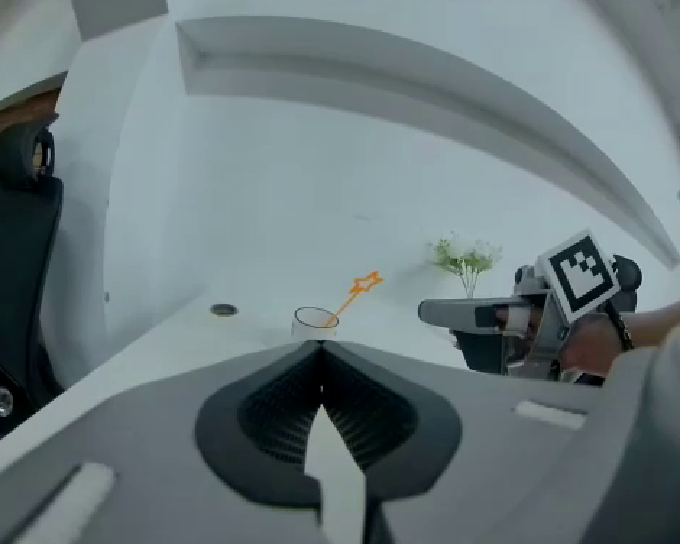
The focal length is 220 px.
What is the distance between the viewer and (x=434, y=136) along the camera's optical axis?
0.537 metres

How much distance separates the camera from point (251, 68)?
43.1cm

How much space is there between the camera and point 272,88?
1.497 feet

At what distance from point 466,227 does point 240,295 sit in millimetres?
693

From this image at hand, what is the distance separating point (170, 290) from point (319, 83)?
0.757 metres

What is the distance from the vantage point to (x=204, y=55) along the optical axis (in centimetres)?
39.4

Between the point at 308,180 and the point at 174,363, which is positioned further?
the point at 308,180

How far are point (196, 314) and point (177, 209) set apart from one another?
315 mm

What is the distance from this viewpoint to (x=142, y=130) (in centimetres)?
32.9

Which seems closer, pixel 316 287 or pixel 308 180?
pixel 308 180

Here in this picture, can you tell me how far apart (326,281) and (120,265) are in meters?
0.536

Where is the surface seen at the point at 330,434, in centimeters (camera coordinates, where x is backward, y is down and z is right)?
(-26.2, 21.5, -0.8)

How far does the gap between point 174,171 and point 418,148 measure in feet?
2.340

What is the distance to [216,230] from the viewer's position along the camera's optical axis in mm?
535

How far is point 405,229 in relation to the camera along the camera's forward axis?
592 millimetres

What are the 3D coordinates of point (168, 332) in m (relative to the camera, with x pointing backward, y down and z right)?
(-0.352, 0.129, -0.324)

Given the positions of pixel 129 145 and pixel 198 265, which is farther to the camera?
pixel 198 265

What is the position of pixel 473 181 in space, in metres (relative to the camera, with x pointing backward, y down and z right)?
(-0.581, -0.261, 0.416)

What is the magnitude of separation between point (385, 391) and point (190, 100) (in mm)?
790

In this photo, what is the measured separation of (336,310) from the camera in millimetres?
625

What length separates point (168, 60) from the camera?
0.295 m
